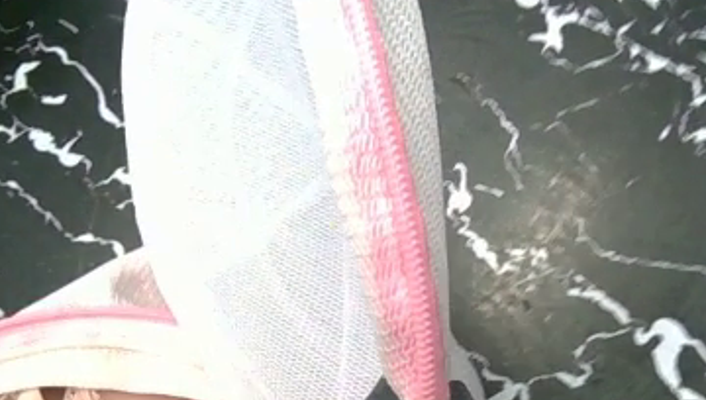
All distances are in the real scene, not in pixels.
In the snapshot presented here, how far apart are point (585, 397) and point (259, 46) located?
0.212 meters

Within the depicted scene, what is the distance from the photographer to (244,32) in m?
0.154

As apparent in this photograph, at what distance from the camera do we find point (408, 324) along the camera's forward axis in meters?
0.109

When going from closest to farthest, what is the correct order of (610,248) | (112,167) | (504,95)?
(610,248)
(504,95)
(112,167)

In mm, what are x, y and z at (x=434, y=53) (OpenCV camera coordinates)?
(35, -61, 366)

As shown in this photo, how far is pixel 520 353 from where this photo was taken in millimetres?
317

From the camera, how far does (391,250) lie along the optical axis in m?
0.109

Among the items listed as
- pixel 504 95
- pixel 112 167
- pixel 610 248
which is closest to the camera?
pixel 610 248

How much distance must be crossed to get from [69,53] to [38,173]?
0.187 ft

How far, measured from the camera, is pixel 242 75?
6.16 inches

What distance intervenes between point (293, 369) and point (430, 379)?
0.172 feet

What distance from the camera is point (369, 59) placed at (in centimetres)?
10.8

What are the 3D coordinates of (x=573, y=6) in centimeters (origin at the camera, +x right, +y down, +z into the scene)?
(9.4, -8.1, 35.9)

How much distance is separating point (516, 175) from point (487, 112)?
30mm

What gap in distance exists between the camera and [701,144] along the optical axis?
12.96 inches

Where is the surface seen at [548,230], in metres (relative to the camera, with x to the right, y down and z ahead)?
(0.078, 0.012, 0.331)

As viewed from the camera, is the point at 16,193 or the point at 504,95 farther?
the point at 16,193

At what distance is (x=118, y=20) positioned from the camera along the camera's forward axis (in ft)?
1.324

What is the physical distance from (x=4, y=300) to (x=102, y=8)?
0.138 m

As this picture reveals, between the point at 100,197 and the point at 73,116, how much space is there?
0.041 meters

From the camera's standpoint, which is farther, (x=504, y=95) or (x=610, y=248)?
(x=504, y=95)

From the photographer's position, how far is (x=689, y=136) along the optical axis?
1.087 ft

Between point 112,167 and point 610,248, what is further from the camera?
point 112,167
